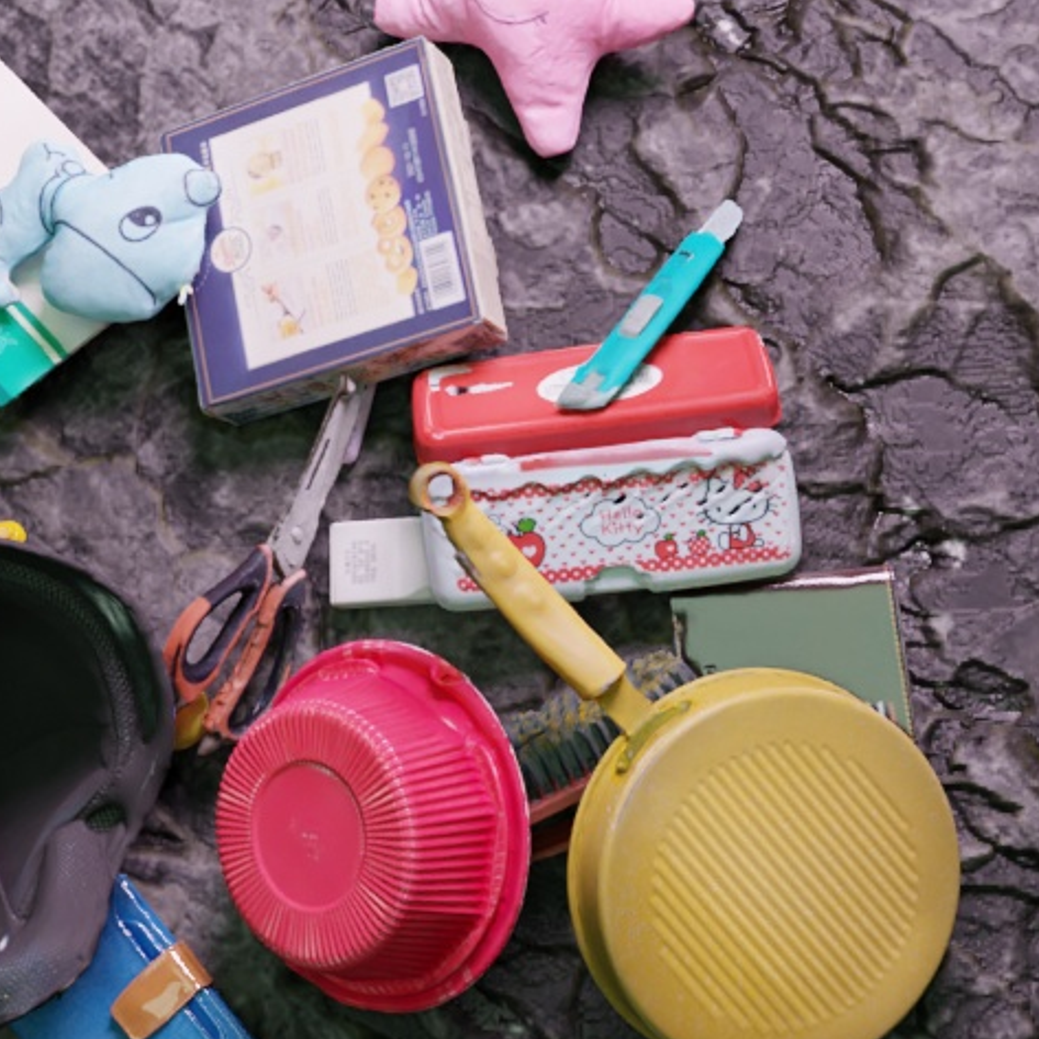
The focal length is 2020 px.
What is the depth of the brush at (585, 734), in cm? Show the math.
Edges: (681, 657), (531, 855)
Actual size parallel to the image plane ≈ 13.1 cm
Apparent size = √((681 − 531)² + (855 − 657)²) = 248 px
Depth = focal length × actual size / apparent size = 2020 × 13.1 / 248 = 106.7 cm
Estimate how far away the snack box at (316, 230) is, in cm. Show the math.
Edges: (302, 80), (377, 382)
Actual size parallel to the image plane ≈ 18.1 cm
Apparent size = √((377 − 302)² + (382 − 80)²) = 311 px
Depth = focal length × actual size / apparent size = 2020 × 18.1 / 311 = 117.6 cm
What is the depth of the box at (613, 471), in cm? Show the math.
Edges: (415, 452), (791, 454)
Actual size parallel to the image plane ≈ 20.4 cm
Apparent size = √((791 − 415)² + (454 − 452)²) = 376 px
Depth = focal length × actual size / apparent size = 2020 × 20.4 / 376 = 109.6 cm
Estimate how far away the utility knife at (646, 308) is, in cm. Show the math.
Edges: (740, 207), (574, 410)
Actual size parallel to the image plane ≈ 14.5 cm
Apparent size = √((740 − 574)² + (410 − 207)²) = 262 px
Depth = focal length × actual size / apparent size = 2020 × 14.5 / 262 = 111.8 cm
